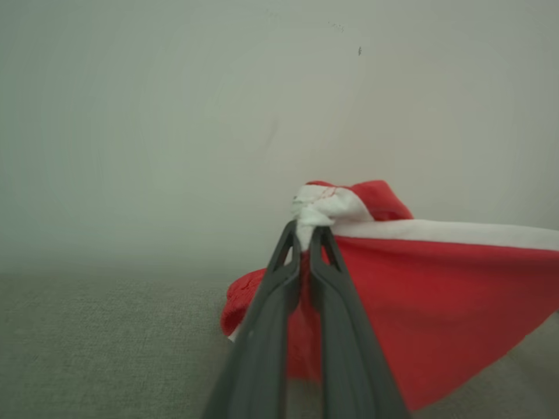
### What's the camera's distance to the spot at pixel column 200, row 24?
261mm, roughly.

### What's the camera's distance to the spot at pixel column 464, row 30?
299mm, roughly.

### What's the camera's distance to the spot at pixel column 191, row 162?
320mm, roughly.

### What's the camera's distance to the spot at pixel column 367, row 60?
300mm, roughly.

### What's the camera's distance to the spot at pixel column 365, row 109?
326mm, roughly.

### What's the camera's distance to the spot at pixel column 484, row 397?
205mm, roughly.

